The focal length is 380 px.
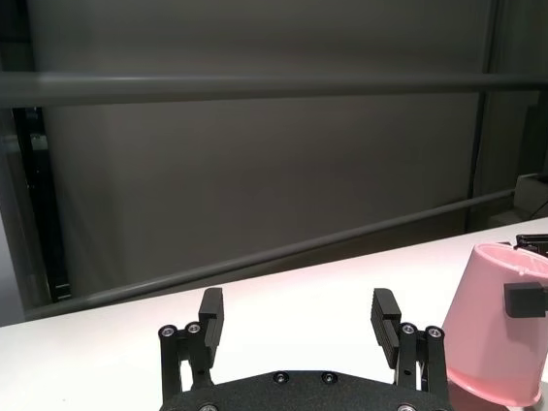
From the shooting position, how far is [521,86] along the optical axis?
109.5 centimetres

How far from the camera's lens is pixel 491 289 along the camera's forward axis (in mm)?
230

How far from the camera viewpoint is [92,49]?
0.720 metres

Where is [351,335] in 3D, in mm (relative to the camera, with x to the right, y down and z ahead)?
(74, 124, 363)

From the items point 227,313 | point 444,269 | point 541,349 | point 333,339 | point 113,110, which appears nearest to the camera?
point 541,349

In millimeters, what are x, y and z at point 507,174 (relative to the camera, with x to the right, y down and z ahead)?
(954, -125, 1526)

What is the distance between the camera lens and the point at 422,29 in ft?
3.653

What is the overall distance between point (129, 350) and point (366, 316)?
232 millimetres

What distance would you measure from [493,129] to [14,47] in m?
1.477

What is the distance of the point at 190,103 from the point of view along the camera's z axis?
2.722 ft

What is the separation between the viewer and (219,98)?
0.646 metres

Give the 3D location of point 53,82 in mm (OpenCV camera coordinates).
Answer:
(-299, -167, 511)

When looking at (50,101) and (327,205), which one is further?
(327,205)

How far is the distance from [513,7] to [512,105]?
339mm

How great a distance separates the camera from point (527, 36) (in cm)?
135.2

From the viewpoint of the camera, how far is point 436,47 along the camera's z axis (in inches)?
45.71

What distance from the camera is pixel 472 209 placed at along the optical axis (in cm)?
143.0

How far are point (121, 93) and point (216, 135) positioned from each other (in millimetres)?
335

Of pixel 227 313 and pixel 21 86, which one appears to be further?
pixel 21 86

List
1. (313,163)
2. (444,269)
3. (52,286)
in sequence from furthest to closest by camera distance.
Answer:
(313,163)
(52,286)
(444,269)

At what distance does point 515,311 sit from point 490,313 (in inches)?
0.80

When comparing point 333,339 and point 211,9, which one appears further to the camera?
point 211,9

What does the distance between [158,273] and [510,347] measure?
79.9cm
